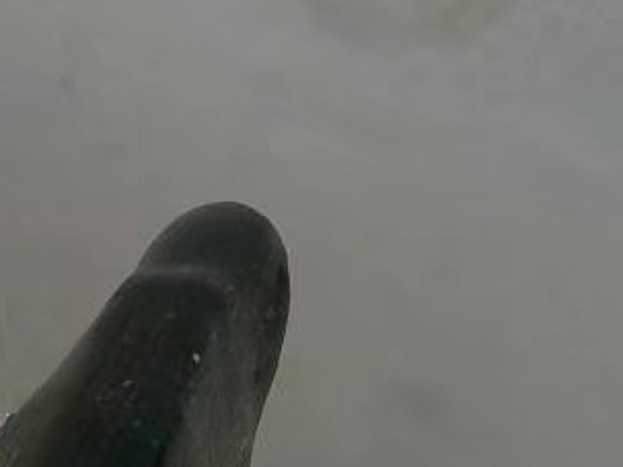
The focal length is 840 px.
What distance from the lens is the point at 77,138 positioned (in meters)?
0.374

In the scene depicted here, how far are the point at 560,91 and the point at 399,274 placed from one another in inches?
3.97

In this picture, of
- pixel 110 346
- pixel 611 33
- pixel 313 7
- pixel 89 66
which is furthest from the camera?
pixel 89 66

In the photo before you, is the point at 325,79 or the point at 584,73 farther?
the point at 325,79

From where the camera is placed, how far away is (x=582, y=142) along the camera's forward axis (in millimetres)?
275

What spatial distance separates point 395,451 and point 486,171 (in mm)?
147

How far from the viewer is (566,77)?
26.7 centimetres

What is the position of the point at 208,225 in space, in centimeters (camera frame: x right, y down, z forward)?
(-1.2, -0.1, 10.0)

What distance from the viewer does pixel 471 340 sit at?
333mm

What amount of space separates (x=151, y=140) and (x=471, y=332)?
153 millimetres

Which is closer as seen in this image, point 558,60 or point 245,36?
point 558,60

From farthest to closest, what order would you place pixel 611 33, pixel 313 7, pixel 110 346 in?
pixel 313 7 → pixel 611 33 → pixel 110 346

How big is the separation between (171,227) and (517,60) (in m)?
0.197

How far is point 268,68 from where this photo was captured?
0.316m

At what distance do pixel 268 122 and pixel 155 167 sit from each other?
0.205ft

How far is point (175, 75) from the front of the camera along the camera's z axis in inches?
13.20

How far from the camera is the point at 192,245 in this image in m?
0.094

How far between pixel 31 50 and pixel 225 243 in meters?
0.297

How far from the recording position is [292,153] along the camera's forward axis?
32.9 centimetres

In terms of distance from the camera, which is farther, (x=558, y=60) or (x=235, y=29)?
(x=235, y=29)

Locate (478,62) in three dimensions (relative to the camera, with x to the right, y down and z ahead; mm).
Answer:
(56, -58, 278)

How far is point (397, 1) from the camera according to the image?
0.281 metres

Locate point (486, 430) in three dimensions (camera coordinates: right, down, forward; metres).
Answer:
(0.074, 0.082, 0.352)
